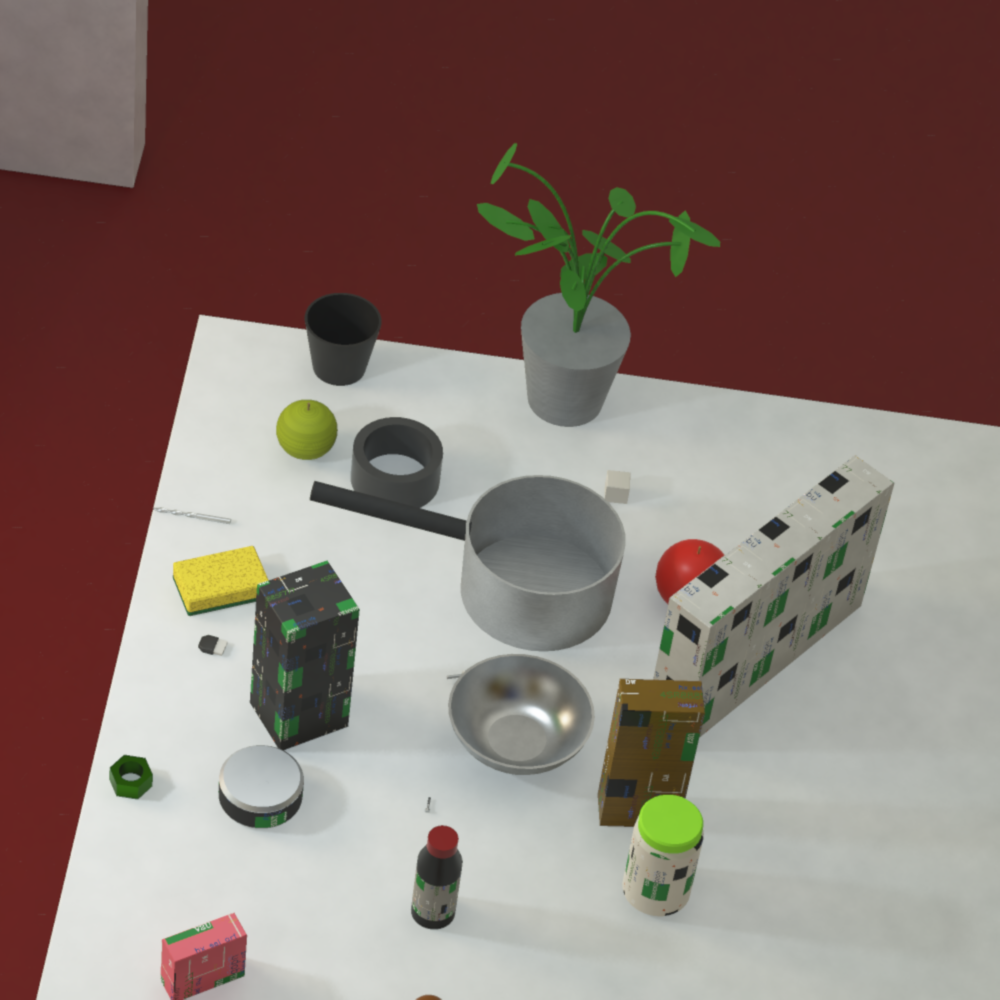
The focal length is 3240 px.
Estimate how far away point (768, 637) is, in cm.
336.0
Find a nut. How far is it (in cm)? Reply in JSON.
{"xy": [130, 767], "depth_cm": 326.9}
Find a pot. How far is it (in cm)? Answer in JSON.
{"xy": [522, 556], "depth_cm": 352.1}
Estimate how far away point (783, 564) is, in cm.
328.6
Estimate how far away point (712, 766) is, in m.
3.35
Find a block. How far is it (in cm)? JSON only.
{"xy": [617, 486], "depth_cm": 357.5}
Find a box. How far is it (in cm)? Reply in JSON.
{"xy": [203, 957], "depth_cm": 306.3}
